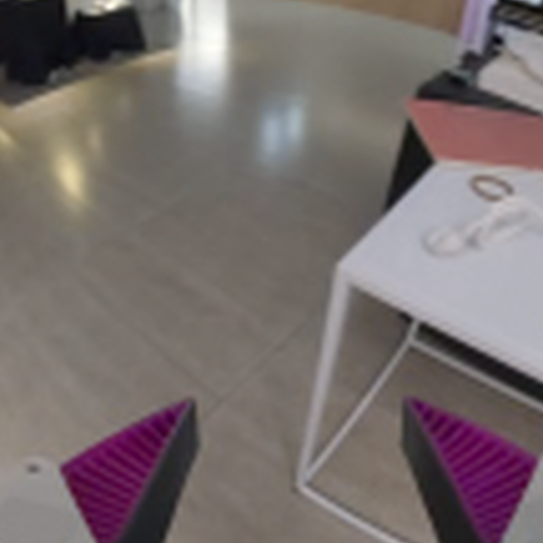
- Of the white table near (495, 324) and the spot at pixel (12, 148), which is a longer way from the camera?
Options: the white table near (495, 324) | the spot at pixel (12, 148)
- the spot at pixel (12, 148)
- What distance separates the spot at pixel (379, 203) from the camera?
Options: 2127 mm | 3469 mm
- 2127 mm
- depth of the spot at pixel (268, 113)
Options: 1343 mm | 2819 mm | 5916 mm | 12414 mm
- 2819 mm
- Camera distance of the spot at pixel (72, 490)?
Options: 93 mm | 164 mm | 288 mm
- 93 mm
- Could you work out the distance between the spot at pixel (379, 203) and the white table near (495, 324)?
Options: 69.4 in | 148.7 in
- 69.4 in
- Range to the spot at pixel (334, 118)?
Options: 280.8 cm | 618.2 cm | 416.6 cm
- 280.8 cm
